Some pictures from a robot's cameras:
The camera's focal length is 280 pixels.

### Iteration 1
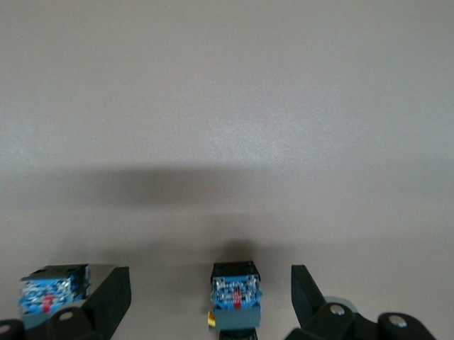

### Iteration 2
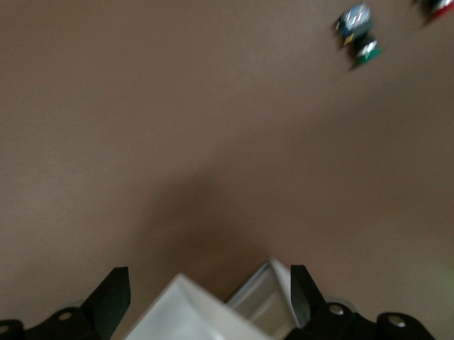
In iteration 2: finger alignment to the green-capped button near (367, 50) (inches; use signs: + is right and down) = [8.6, -8.3]
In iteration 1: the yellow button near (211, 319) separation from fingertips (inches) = 2.4
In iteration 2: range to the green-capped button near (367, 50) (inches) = 16.0
